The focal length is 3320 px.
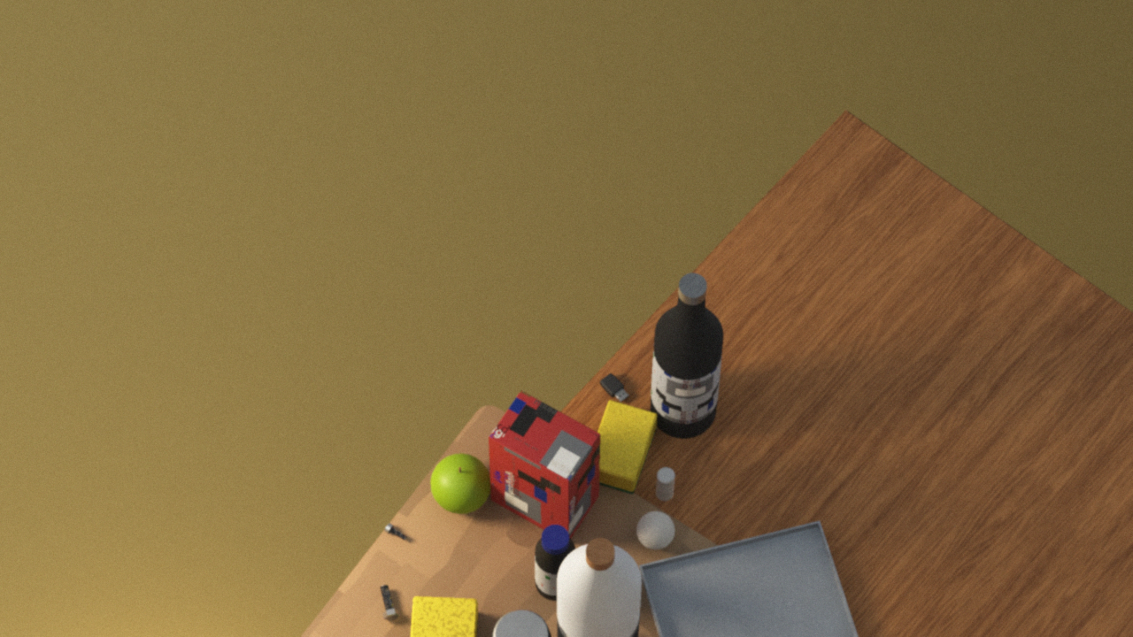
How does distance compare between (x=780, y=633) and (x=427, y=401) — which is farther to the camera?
(x=427, y=401)

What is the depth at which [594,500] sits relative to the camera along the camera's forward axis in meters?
3.746

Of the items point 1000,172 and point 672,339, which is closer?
point 672,339

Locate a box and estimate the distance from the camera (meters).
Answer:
(543, 464), 3.594 meters

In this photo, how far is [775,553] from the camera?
3.724 m

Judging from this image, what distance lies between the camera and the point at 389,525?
146.84 inches

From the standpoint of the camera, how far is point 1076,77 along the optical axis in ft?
15.587

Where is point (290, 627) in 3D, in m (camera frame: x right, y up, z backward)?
(-0.362, -0.406, -4.356)

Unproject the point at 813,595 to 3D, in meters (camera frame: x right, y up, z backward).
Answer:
(0.276, -0.309, -3.700)

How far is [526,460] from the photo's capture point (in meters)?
3.603

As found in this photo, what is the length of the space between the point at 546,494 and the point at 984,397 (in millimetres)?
540

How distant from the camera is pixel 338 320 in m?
4.566

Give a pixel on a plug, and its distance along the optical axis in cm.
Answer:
(613,387), 381.1 cm

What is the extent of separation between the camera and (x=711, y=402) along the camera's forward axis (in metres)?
3.738

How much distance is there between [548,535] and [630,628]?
162 millimetres

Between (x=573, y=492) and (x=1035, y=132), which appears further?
(x=1035, y=132)

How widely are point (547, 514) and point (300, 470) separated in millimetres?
836

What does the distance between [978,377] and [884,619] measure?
32.5cm

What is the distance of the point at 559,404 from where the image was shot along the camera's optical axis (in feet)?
14.788
